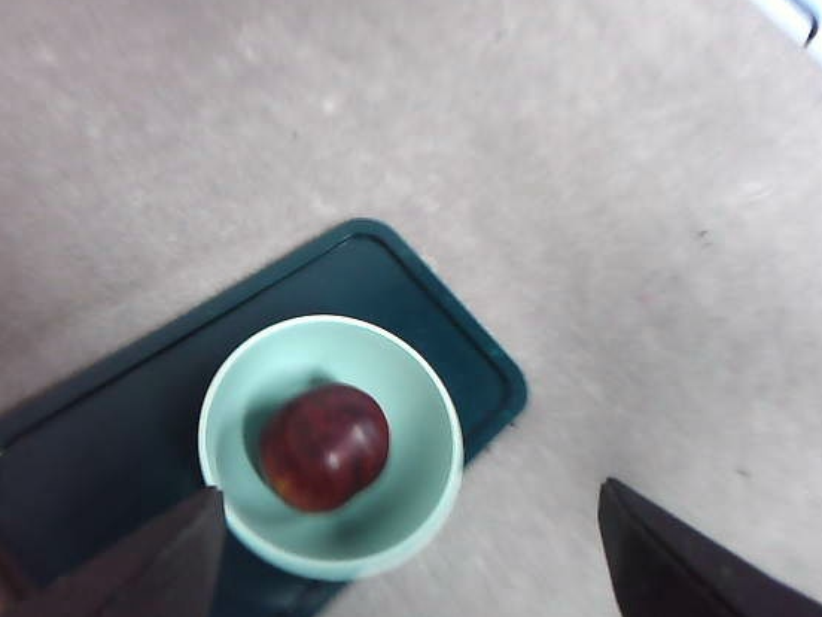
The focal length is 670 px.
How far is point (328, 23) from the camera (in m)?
0.51
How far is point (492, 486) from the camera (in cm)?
38.9
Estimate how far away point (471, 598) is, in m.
0.36
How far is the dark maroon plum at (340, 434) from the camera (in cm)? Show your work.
Physical size ≈ 6.3 cm
Opposite edges: (271, 485), (379, 406)
Size in pixels = sqrt((379 - 271)^2 + (485 - 406)^2) = 134 px
Depth = focal length * physical size / size in pixels = 670 * 6.3 / 134 = 31.5 cm
